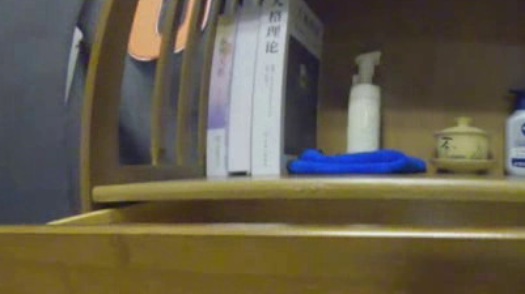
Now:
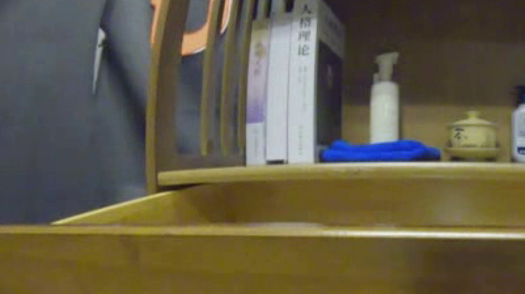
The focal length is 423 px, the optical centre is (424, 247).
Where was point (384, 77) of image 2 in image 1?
[364, 80]
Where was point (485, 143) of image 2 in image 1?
[475, 153]
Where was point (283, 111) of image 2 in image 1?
[247, 116]
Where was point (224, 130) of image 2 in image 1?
[185, 137]
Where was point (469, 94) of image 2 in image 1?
[458, 100]
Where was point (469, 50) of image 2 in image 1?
[459, 50]
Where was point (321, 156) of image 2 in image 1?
[289, 167]
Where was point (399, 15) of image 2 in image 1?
[383, 11]
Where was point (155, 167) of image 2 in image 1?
[90, 181]
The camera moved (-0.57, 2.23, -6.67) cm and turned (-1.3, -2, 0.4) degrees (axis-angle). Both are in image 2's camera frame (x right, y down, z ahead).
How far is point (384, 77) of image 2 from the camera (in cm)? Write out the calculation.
In image 1: (364, 80)
Lens distortion: too large to triangulate
Estimated depth ≈ 60.2 cm
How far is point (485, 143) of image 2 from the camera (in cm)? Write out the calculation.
In image 1: (475, 153)
Lens distortion: too large to triangulate
Estimated depth ≈ 57.9 cm
